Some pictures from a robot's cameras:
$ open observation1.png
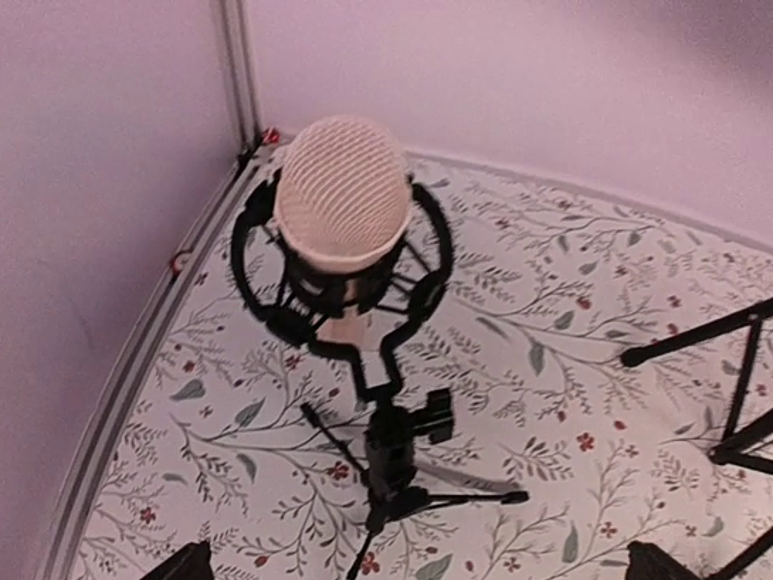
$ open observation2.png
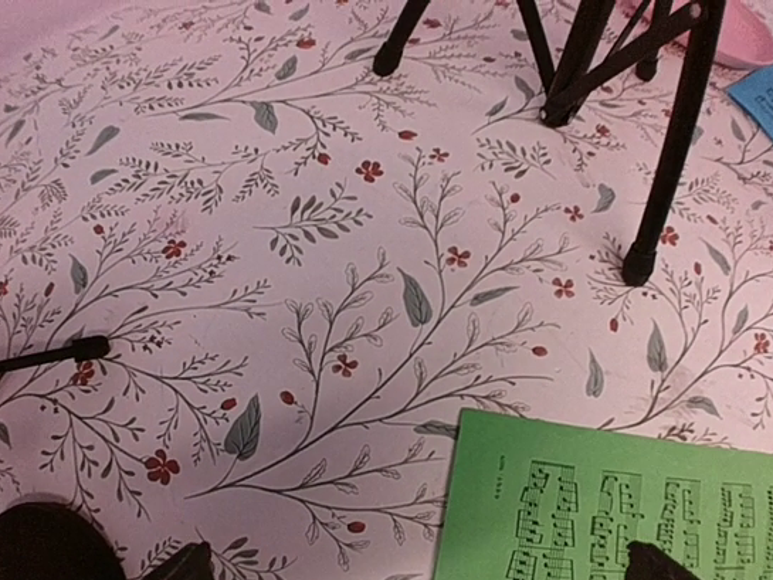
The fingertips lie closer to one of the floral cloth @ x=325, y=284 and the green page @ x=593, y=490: the green page.
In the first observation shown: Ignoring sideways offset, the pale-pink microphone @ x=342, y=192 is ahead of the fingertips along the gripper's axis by 9.0cm.
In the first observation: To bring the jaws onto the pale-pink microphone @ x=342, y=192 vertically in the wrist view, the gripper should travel 6.4cm up.
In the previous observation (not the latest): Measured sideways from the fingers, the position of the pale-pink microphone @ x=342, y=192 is 2.5cm to the left.
